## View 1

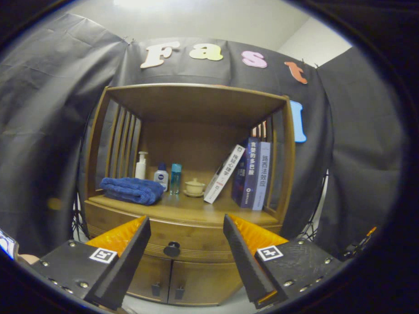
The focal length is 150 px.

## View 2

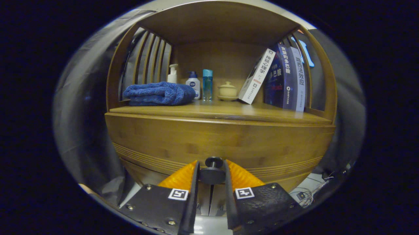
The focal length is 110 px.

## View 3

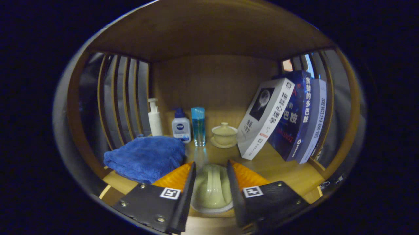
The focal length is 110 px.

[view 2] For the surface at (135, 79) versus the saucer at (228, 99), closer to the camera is the surface at (135, 79).
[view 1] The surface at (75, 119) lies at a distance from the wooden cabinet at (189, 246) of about 884 mm.
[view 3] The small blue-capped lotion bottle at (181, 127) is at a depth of 333 mm.
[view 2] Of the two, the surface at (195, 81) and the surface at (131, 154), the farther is the surface at (195, 81).
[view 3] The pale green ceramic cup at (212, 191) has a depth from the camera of 118 mm.
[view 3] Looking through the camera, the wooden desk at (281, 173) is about 186 mm away.
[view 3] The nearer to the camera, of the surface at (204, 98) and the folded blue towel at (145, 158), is the folded blue towel at (145, 158).
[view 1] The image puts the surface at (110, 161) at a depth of 418 mm.
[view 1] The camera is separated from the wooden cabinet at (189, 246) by 291 mm.
